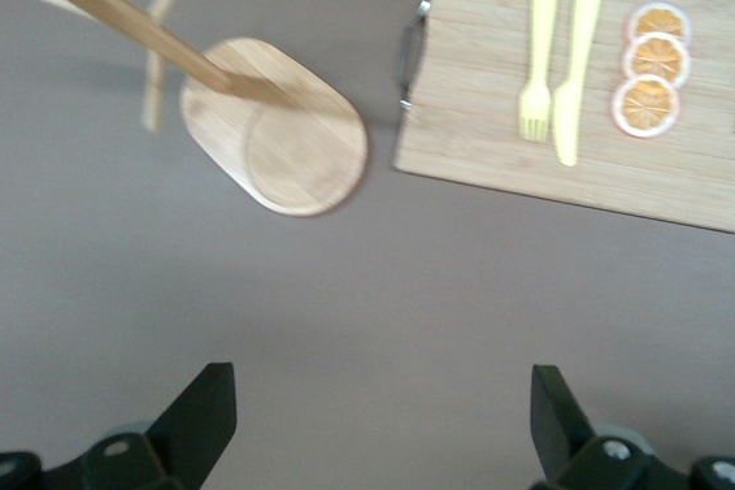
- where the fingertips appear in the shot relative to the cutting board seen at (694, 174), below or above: below
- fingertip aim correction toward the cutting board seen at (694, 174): 264 mm to the right; 62 mm up
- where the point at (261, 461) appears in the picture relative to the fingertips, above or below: below
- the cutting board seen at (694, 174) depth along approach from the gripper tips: 297 mm
